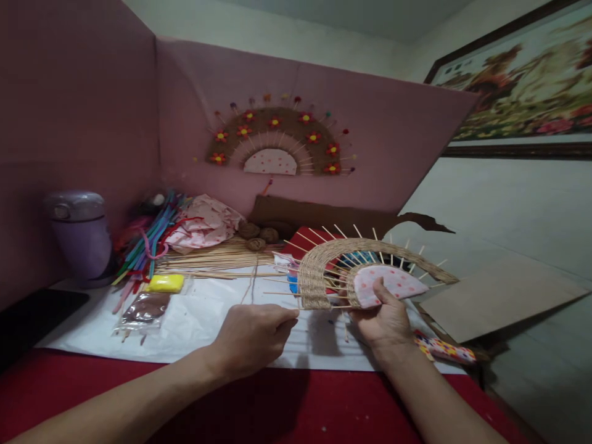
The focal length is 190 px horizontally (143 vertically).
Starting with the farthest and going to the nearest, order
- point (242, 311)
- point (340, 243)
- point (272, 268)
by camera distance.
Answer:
point (272, 268), point (340, 243), point (242, 311)

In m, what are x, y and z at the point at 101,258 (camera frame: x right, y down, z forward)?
(-0.331, 0.081, 0.269)

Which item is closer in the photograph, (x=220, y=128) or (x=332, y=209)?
(x=220, y=128)

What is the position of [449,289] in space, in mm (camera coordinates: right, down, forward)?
(927, 559, 1411)

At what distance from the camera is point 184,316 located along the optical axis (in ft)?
0.954

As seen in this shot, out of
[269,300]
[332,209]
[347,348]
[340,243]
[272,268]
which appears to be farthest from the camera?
[332,209]

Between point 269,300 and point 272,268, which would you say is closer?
point 269,300

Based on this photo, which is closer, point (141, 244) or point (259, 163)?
point (141, 244)

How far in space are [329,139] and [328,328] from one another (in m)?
0.571

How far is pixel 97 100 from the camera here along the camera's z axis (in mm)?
345

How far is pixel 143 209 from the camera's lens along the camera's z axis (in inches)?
17.47

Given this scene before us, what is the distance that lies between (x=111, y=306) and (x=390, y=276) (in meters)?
0.494

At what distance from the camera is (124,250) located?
35.1 cm

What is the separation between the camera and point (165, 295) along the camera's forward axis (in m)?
0.311

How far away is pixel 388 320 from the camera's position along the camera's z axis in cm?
31.1

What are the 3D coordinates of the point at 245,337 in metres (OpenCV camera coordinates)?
(-0.055, 0.165, 0.201)

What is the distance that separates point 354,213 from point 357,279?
1.191 ft

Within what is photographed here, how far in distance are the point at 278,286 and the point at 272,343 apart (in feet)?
0.740

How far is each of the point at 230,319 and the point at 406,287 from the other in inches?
12.18

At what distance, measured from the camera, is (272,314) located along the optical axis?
0.725ft

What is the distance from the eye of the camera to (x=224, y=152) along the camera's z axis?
0.502m

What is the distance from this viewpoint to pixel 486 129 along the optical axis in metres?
1.435

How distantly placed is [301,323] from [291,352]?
6.6 centimetres
